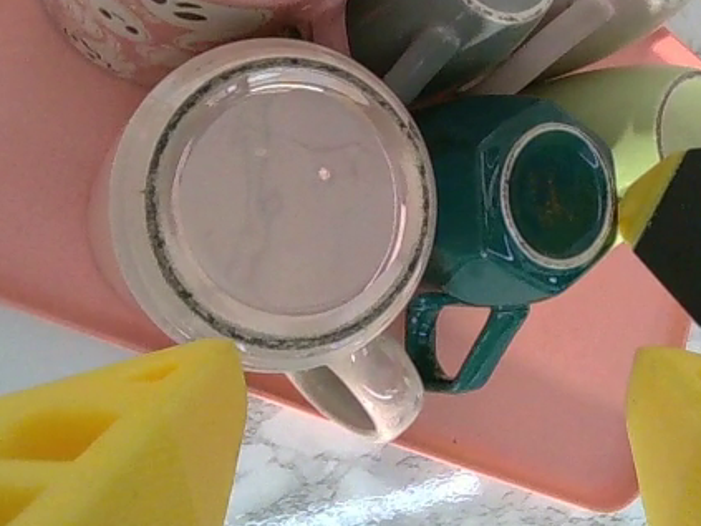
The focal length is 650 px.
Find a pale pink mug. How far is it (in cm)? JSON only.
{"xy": [277, 203], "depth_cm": 15.8}
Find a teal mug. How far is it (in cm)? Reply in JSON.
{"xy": [526, 196], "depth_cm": 20.1}
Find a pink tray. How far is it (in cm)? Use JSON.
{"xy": [4, 196], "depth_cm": 22.5}
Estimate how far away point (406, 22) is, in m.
0.22
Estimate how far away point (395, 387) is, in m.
0.19
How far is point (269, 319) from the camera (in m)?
0.15
